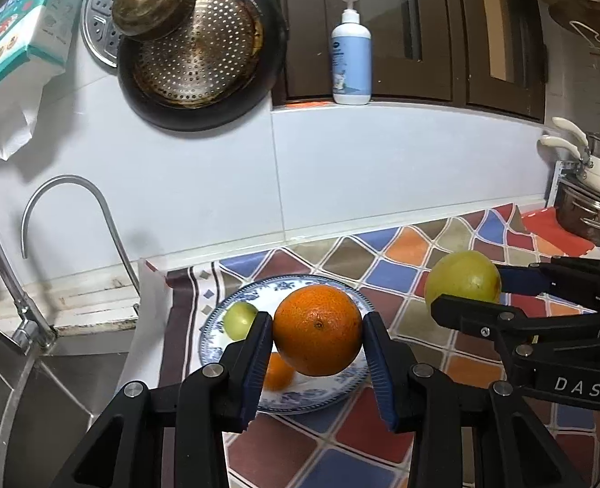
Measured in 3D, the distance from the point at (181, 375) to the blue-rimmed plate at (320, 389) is 16.2 cm.
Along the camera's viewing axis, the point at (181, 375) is 27.4 cm out.
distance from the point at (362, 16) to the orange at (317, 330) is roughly 51.2 cm
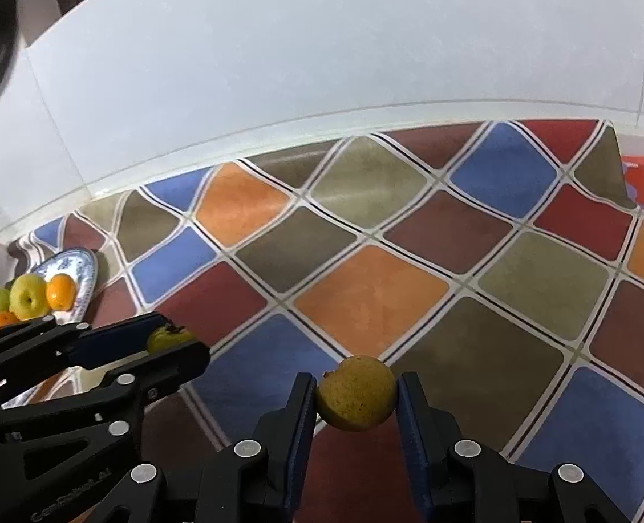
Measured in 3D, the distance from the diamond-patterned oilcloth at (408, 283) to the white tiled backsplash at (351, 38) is 18.7 cm.
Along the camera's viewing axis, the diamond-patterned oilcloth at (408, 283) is 20.0 cm out.
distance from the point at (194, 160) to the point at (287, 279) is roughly 15.8 cm
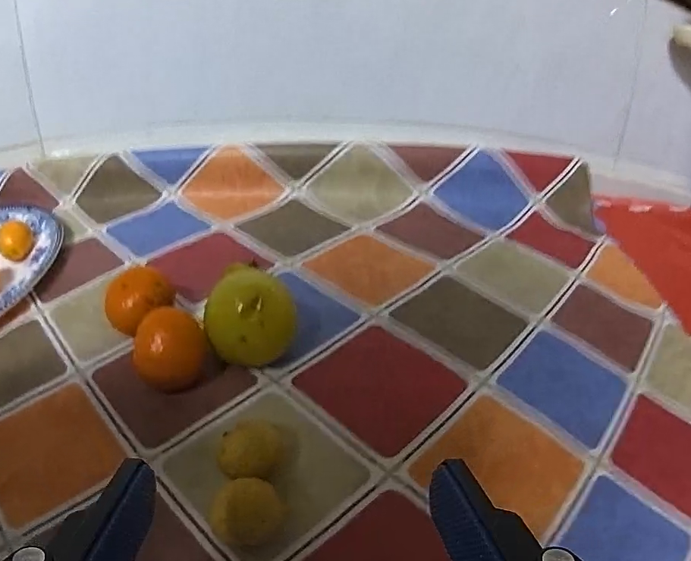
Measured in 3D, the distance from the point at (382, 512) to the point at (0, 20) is 49.8 cm.
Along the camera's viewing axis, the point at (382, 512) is 17.4 cm out.
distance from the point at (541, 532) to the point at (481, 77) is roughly 36.1 cm
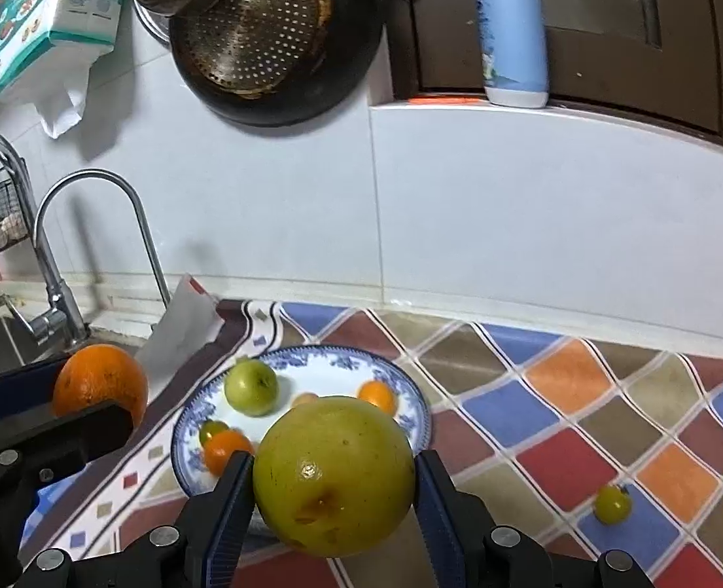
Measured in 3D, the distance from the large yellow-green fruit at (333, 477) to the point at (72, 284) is 74.8 cm.
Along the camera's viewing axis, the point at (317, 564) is 21.1 cm out.
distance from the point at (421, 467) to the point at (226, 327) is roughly 41.4 cm
